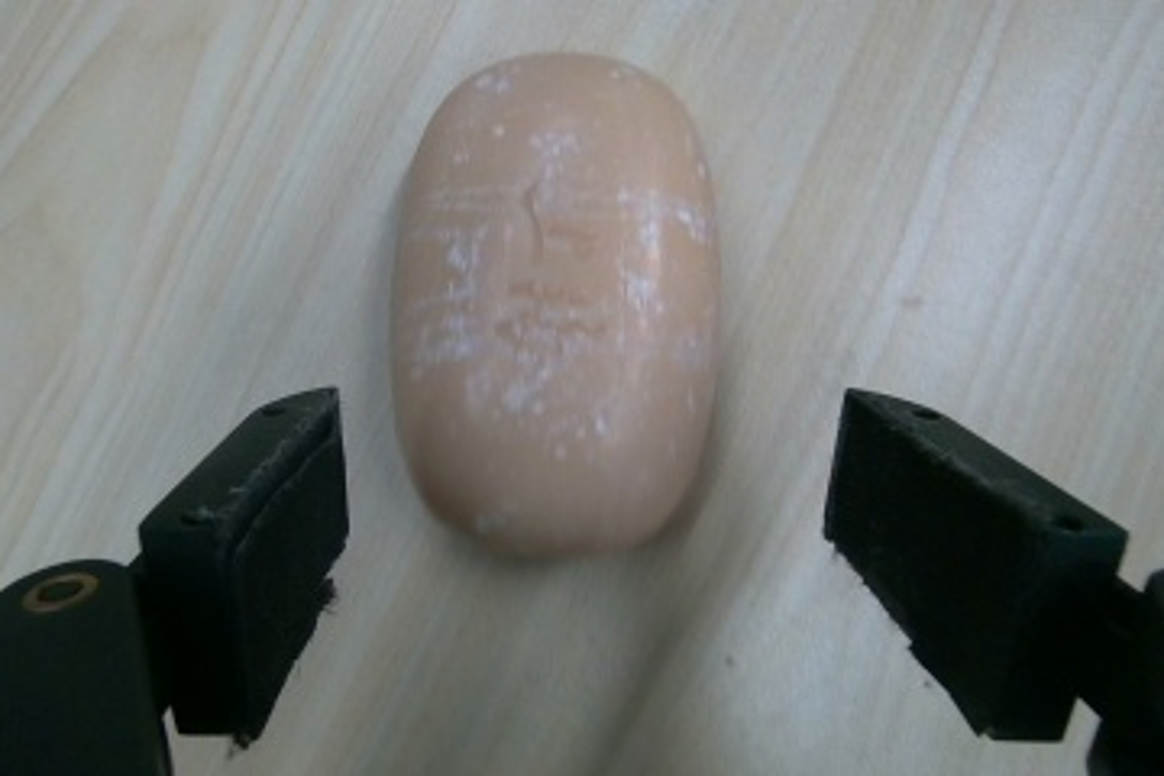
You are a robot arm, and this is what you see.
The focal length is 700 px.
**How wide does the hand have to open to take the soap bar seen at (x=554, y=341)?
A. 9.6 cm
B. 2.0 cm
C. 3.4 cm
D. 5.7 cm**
D

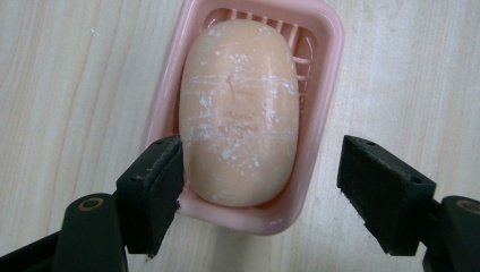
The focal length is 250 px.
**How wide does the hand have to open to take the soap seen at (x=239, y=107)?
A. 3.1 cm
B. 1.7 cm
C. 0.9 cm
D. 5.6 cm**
D

